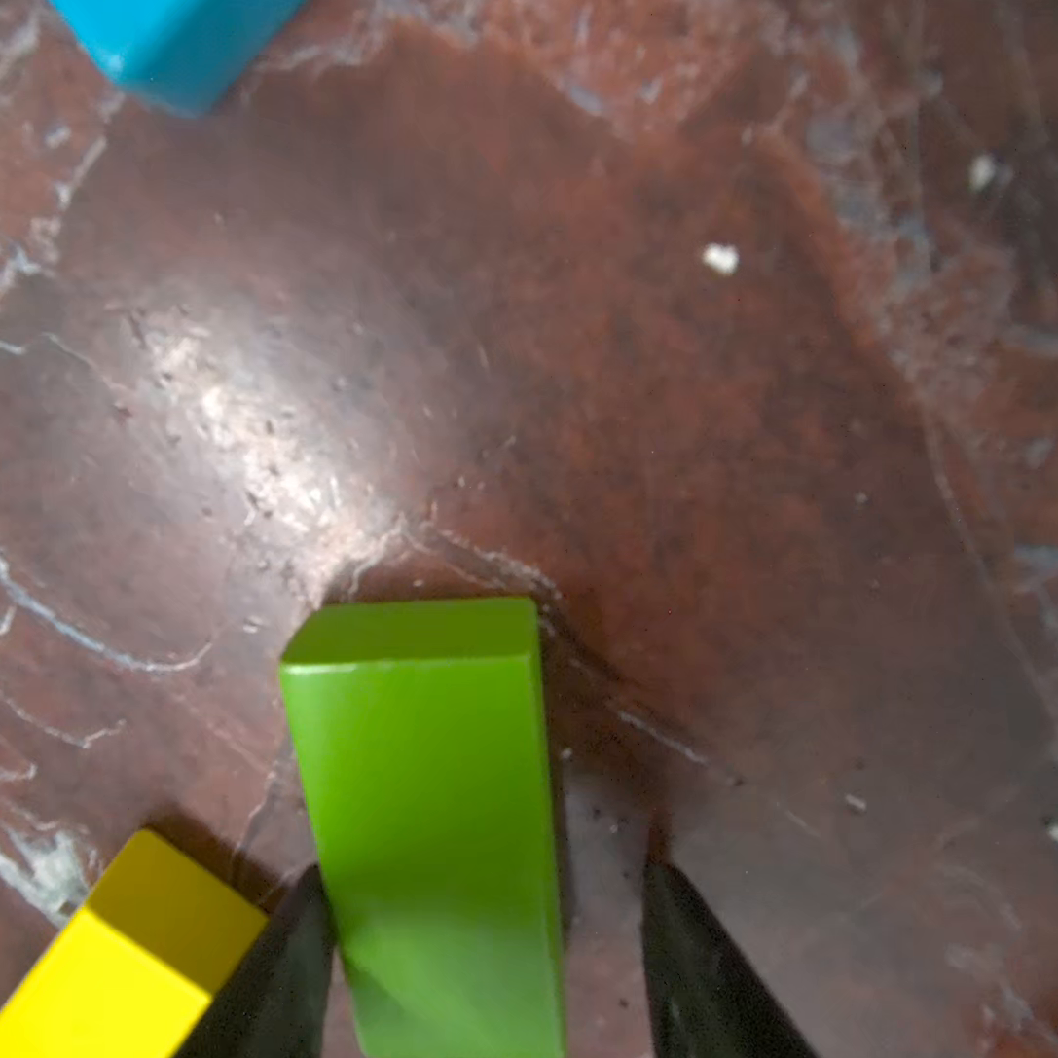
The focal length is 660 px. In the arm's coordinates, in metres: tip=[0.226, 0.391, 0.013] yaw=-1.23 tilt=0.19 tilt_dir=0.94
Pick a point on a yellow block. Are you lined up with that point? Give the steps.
Yellow block: pixel (119, 970)
Going straight down, the gripper lands at: (491, 891)
Gap right in the picture ≈ -0.052 m
Gap up in the picture ≈ -0.008 m
Picture right, in the arm's axes = (cos(yaw), sin(yaw)) = (cos(-1.23), sin(-1.23)) = (0.334, -0.942)
Picture up, in the arm's axes = (-sin(yaw), cos(yaw)) = (0.942, 0.334)
Move = gap right * picture right + gap up * picture up = -0.052 * (0.334, -0.942) + (-0.008) * (0.942, 0.334) = (-0.025, 0.046) m
Goal = tip + move = (0.226, 0.391) + (-0.025, 0.046) = (0.201, 0.437) m
Length of the move = sqrt((-0.025)^2 + 0.046^2) = 0.052 m
Lined up (within 0.02 m)? 0.052 >= 0.02, so no
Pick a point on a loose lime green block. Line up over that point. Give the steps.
Loose lime green block: pixel (427, 820)
Going straight down, the gripper lands at: (491, 891)
Gap right in the picture ≈ -0.006 m
Gap up in the picture ≈ 0.021 m
Picture right, in the arm's axes = (cos(yaw), sin(yaw)) = (cos(-1.23), sin(-1.23)) = (0.334, -0.942)
Picture up, in the arm's axes = (-sin(yaw), cos(yaw)) = (0.942, 0.334)
Move = gap right * picture right + gap up * picture up = -0.006 * (0.334, -0.942) + 0.021 * (0.942, 0.334) = (0.018, 0.013) m
Goal = tip + move = (0.226, 0.391) + (0.018, 0.013) = (0.244, 0.404) m
Length of the move = sqrt(0.018^2 + 0.013^2) = 0.022 m
Lined up before the move (within 0.02 m)? 0.022 >= 0.02, so no
